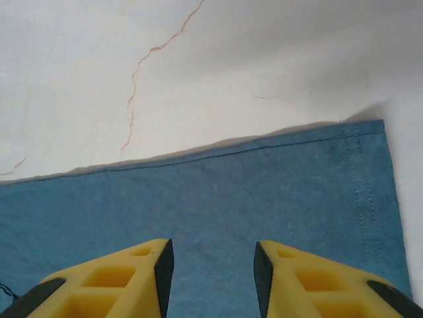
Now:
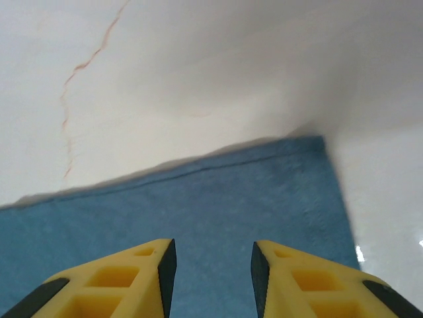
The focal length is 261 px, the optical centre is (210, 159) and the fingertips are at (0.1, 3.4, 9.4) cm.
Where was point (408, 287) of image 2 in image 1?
out of view
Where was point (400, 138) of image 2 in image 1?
out of view
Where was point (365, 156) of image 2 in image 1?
out of view
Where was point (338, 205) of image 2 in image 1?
[390, 186]
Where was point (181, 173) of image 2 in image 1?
[239, 150]
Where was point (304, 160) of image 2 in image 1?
[362, 142]
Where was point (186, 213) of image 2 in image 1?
[237, 188]
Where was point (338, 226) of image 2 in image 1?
[387, 207]
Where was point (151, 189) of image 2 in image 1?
[207, 163]
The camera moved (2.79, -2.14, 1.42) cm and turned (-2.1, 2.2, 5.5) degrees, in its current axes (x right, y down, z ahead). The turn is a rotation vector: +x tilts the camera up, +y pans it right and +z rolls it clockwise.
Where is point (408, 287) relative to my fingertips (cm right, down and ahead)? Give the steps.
In image 1: out of view, so can't triangulate
Estimated depth ≈ 12.4 cm
Right of the camera ≈ 9.5 cm
Down from the camera ≈ 6.2 cm
From the fingertips = (right, down, depth) - fingertips = (9.5, 6.2, 12.4) - (0.1, 3.4, 9.4) = (9.4, 2.8, 3.0) cm
Is that point where the fingertips would close? no
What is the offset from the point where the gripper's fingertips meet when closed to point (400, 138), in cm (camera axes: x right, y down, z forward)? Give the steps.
In image 1: out of view, so can't triangulate
Estimated depth ≈ 10.7 cm
Right of the camera = (x - centre x) * depth / focal length = (400 - 210) * 10.7 / 261 = 7.8 cm
Down from the camera = (y - centre y) * depth / focal length = (138 - 159) * 10.7 / 261 = -0.9 cm
From the fingertips = (right, down, depth) - fingertips = (7.8, -0.9, 10.7) - (0.1, 3.4, 9.4) = (7.7, -4.3, 1.3) cm
Is that point where the fingertips would close? no
